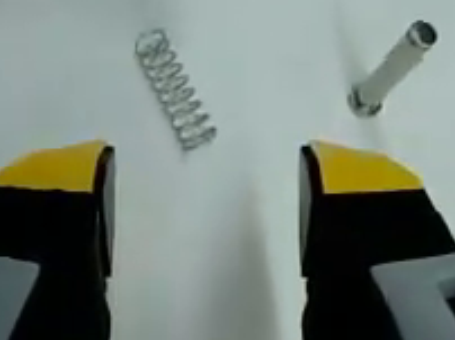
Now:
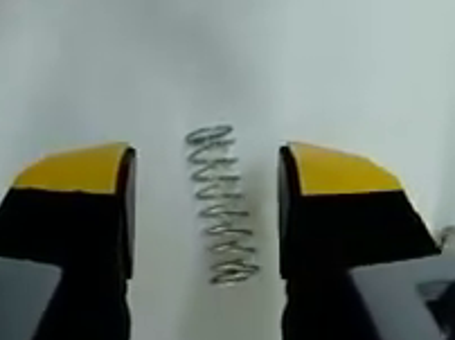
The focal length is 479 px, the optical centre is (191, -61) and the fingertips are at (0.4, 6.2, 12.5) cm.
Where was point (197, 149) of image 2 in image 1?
[146, 60]
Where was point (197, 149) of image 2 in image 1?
[146, 60]
